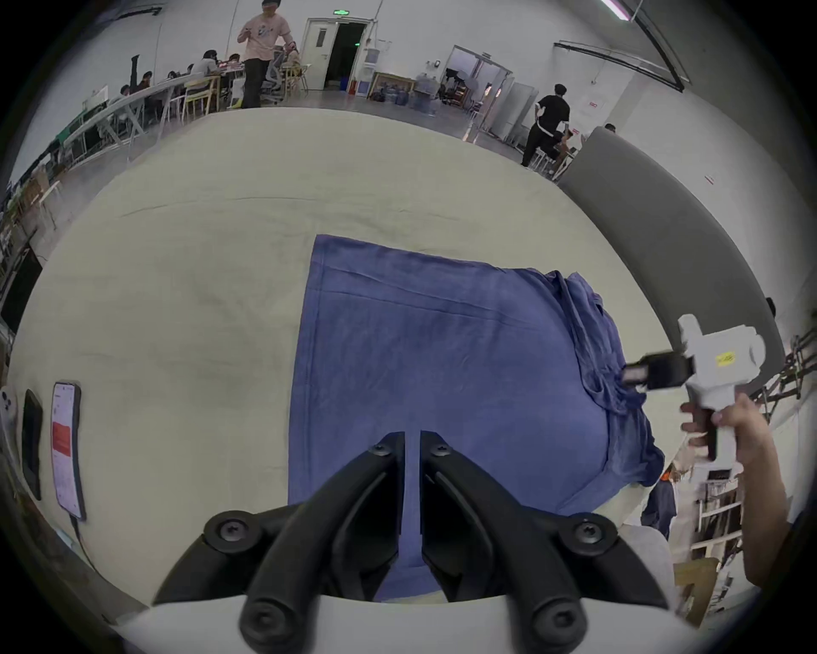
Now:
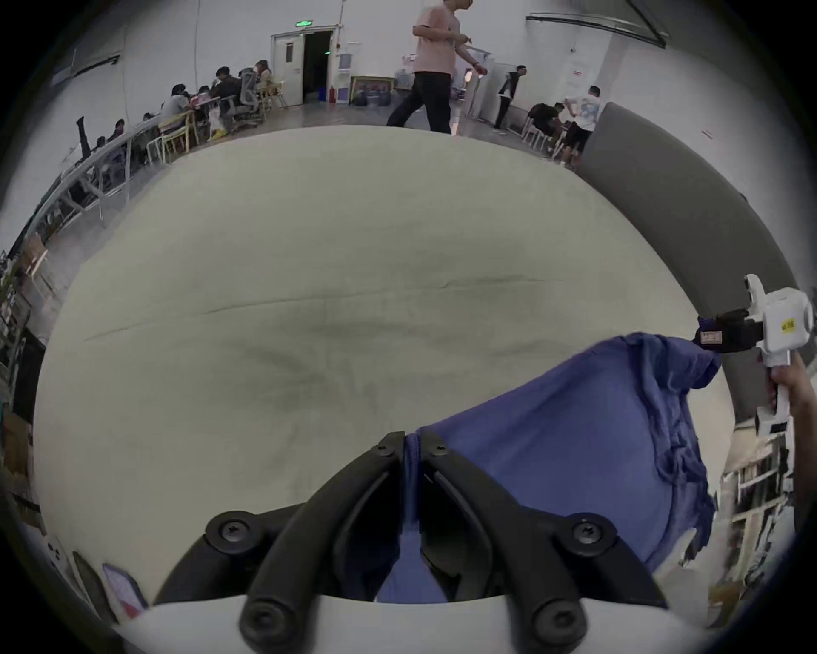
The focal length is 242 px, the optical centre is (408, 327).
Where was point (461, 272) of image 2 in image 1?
[417, 206]
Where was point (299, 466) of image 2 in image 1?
[274, 274]
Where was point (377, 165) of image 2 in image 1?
[376, 142]
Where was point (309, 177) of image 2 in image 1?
[323, 141]
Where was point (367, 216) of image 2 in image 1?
[359, 168]
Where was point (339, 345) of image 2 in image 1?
[322, 222]
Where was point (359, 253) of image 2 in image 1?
[349, 185]
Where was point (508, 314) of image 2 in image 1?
[446, 234]
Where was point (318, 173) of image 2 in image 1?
[329, 140]
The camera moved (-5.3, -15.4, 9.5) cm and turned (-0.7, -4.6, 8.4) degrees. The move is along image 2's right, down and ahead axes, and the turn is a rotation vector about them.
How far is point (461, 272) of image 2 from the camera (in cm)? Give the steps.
Match in image 1: (417, 206)
Lens distortion: too large to triangulate
Depth by eye ≈ 30.4 cm
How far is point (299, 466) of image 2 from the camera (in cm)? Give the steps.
Match in image 1: (274, 274)
Lens distortion: too large to triangulate
Depth by eye ≈ 16.1 cm
